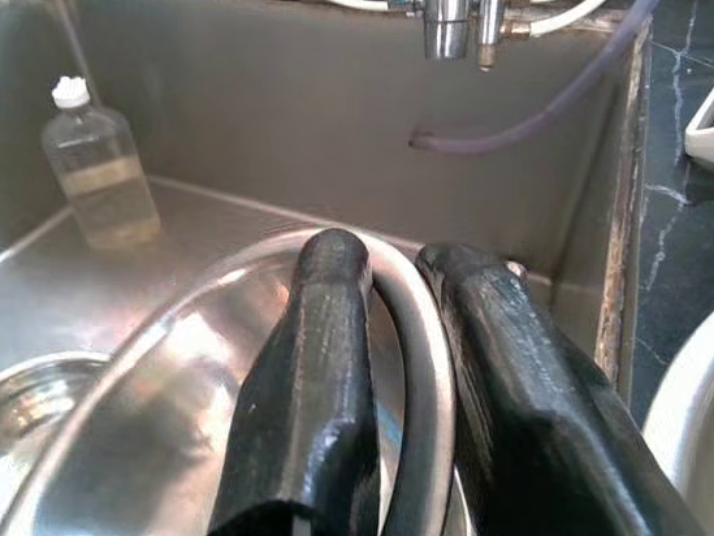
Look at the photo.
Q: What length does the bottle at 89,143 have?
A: 16.6 cm
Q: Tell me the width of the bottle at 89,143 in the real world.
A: 7.2 cm
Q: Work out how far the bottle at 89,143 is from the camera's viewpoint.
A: 46.3 cm
